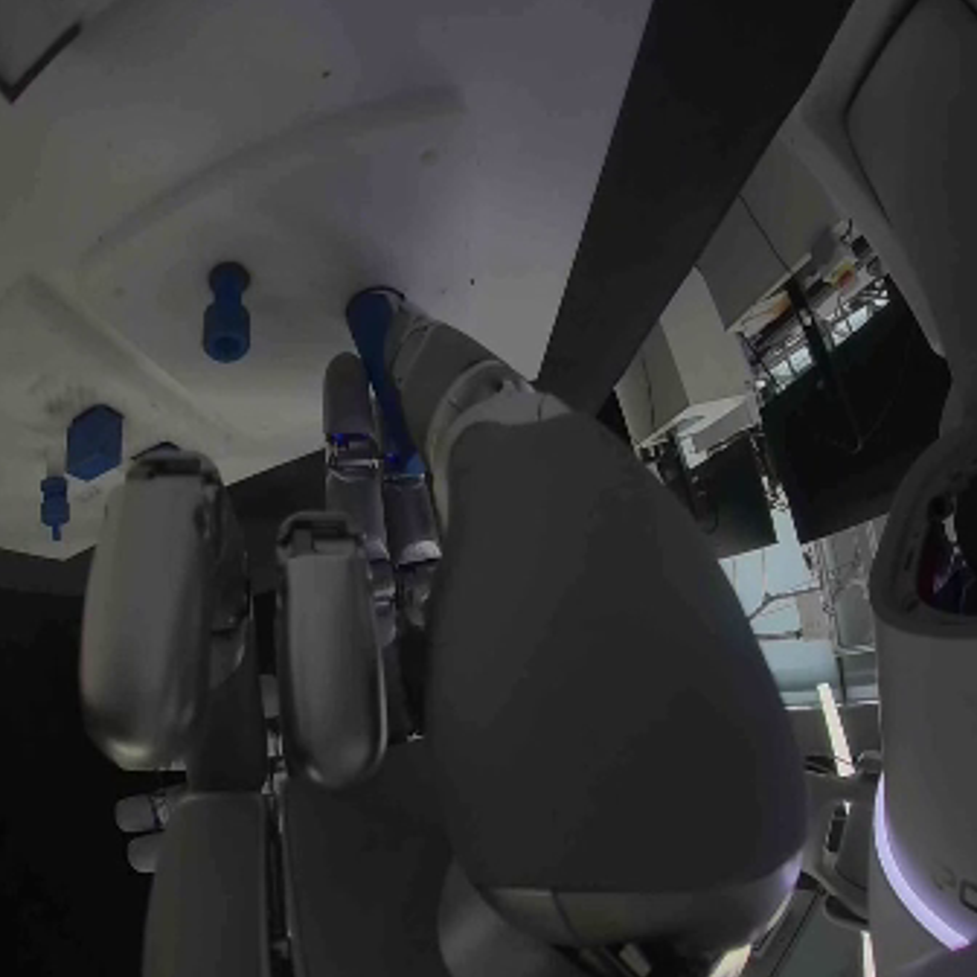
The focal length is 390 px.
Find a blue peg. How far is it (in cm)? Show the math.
Pixel: (231, 309)
Opposite edges: (225, 263), (225, 362)
Size in pixels = 362 - 263 = 99 px
True size: about 2.3 cm
Distance from the camera = focal length * true size / size in pixels = 390 * 2.3 / 99 = 9.1 cm
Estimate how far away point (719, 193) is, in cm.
13.5
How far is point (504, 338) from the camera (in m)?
0.19
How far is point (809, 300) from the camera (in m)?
0.75
